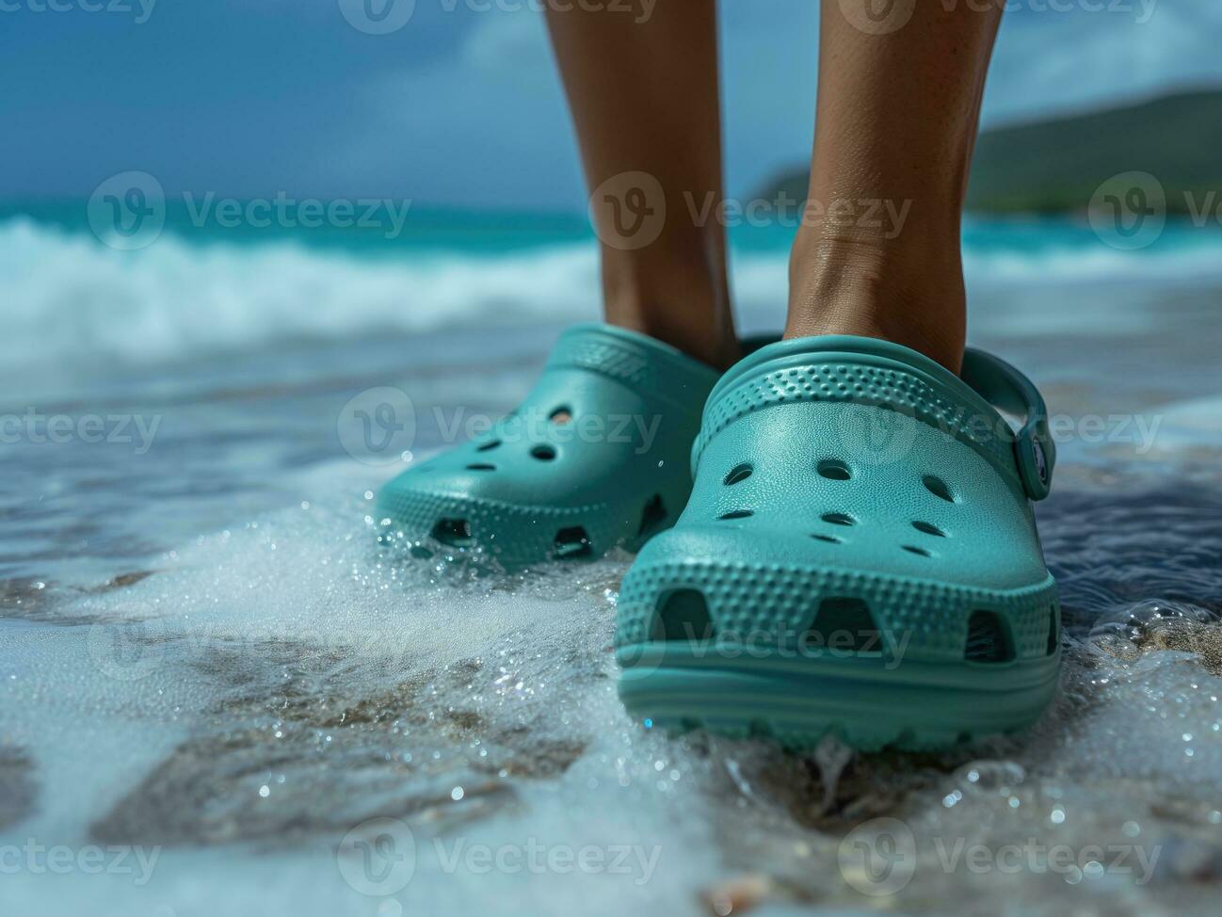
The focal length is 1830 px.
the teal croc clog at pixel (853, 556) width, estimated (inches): 4.3
